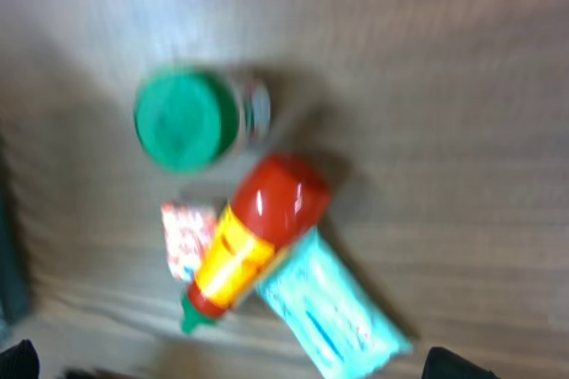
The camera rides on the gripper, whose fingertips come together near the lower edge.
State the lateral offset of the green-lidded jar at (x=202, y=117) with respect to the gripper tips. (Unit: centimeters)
left: 1.8
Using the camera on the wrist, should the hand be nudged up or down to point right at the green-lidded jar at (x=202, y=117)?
up
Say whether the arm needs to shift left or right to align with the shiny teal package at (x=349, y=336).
right
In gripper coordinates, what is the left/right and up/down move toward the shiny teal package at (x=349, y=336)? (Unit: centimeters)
right: 9.2, then down: 14.0
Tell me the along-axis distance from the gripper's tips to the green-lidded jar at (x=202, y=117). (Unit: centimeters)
17.4
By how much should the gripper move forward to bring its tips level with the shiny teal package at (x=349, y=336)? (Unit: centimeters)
17.3
